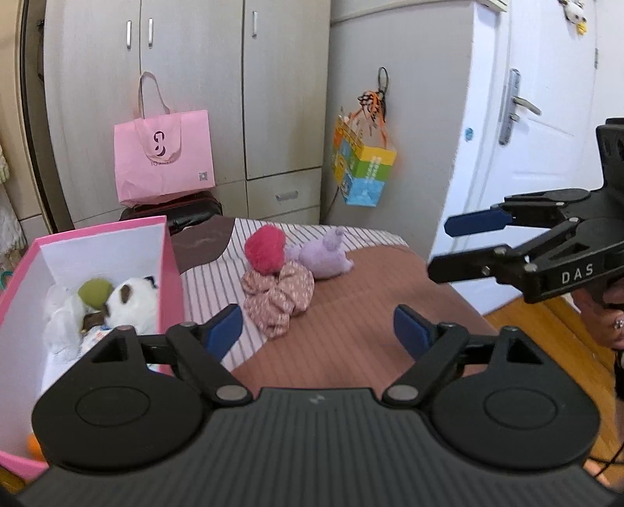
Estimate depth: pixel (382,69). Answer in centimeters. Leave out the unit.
78.2
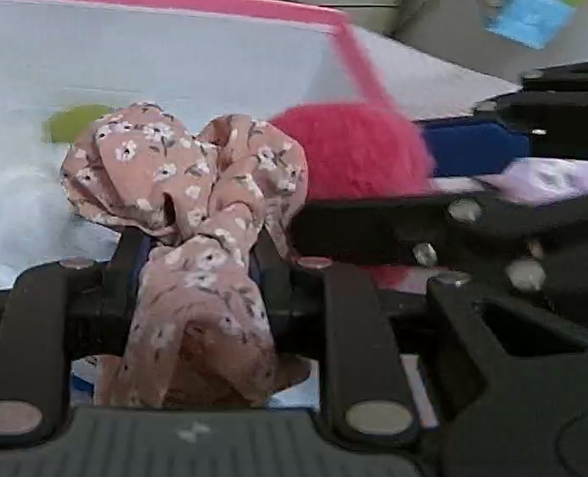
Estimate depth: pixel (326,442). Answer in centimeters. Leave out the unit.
6.4
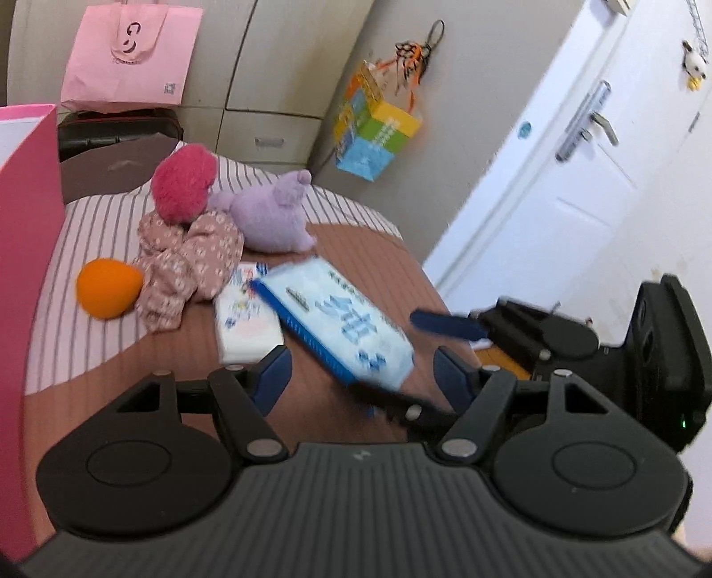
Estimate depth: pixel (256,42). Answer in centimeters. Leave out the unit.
72.7
